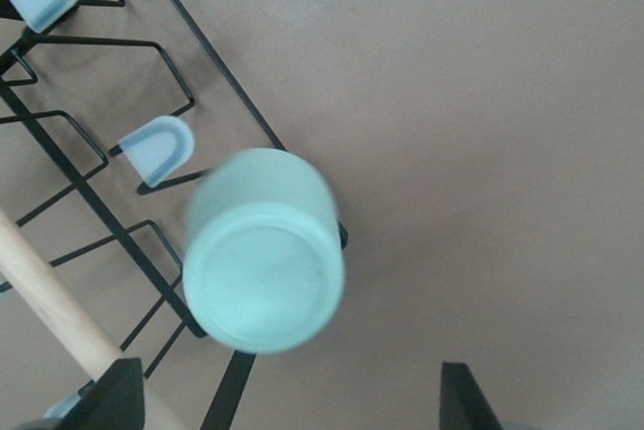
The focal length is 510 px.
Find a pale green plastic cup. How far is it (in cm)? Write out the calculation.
Position in the image: (264, 264)
Opposite edges: (186, 251), (340, 251)
Size in the image = 340 - 186 = 154 px
Real size: about 6.1 cm
Distance from the camera = focal length * real size / size in the image = 510 * 6.1 / 154 = 20.2 cm
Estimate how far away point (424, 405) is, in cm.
37.6
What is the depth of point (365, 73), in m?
0.321
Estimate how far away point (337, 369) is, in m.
0.373
